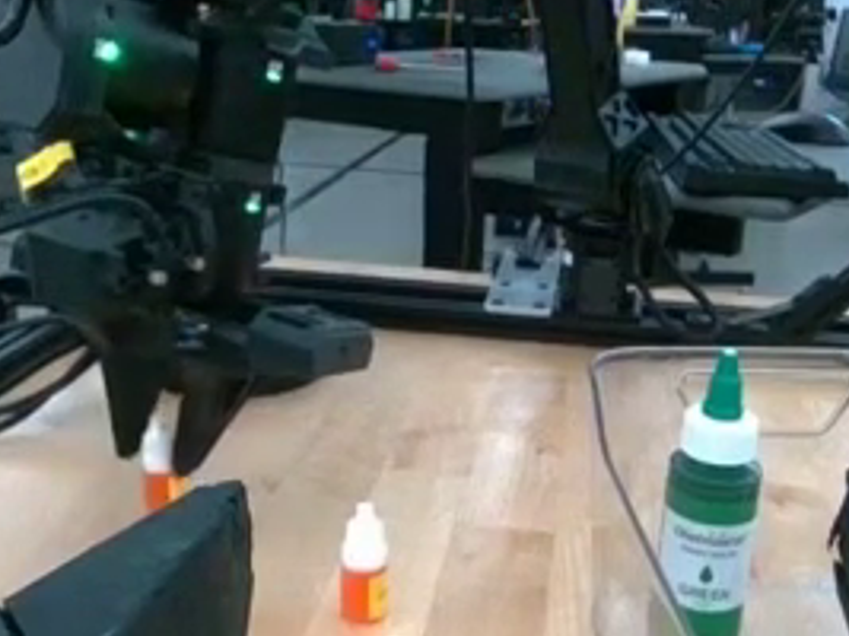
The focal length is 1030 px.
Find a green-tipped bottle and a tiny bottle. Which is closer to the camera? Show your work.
Green-tipped bottle: pixel (710, 475), depth: about 38.8 cm
Tiny bottle: pixel (364, 548), depth: about 43.0 cm
Depths: 38.8 < 43.0
Closer: green-tipped bottle
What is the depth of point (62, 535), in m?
0.478
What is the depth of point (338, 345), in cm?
45.0
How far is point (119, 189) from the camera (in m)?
0.412
